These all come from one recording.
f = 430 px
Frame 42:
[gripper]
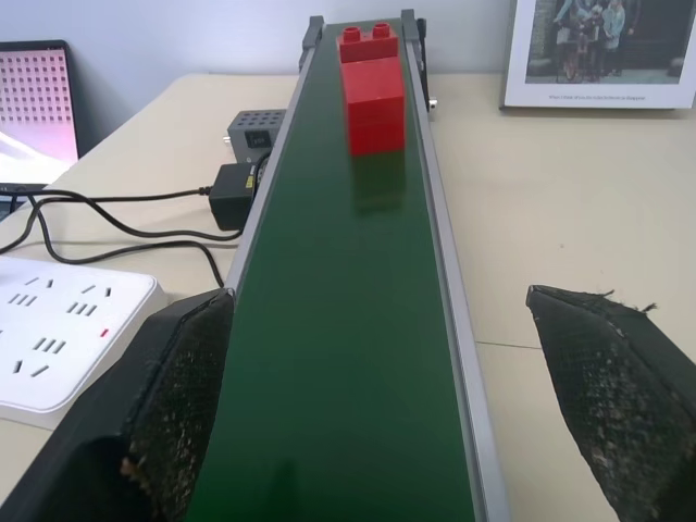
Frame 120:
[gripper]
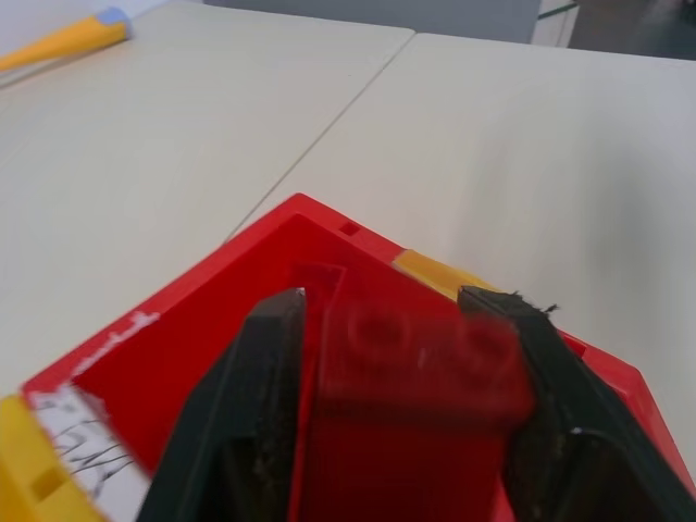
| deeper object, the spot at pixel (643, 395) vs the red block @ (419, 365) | the spot at pixel (643, 395) |
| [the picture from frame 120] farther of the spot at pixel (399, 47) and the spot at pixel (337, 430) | the spot at pixel (399, 47) |
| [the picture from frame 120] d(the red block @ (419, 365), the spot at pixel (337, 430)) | 17 millimetres |
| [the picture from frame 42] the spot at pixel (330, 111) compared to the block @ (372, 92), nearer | the block @ (372, 92) |
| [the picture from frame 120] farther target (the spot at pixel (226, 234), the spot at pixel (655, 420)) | the spot at pixel (226, 234) |
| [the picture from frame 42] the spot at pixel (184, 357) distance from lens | 70 millimetres |
